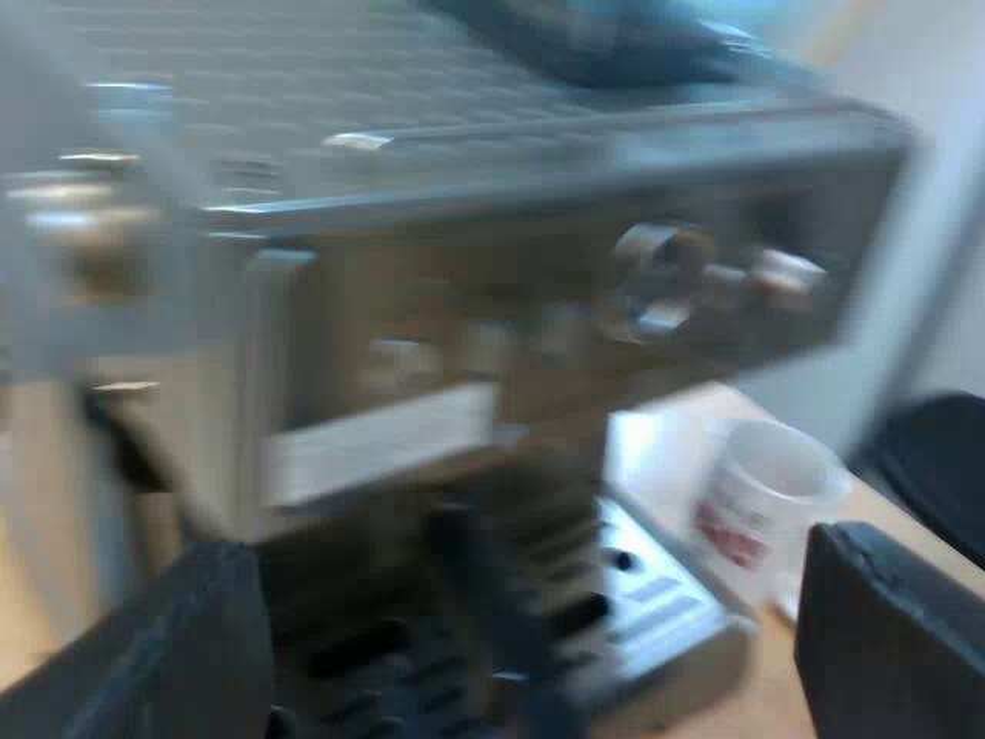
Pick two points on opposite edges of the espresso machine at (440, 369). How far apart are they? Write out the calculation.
Real size ≈ 30.1 cm
Edge pixels: (11, 369), (741, 369)
Apparent size = 741 - 11 = 730 px
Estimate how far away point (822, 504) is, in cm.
55.5
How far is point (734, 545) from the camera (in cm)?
57.9
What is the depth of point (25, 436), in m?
0.411
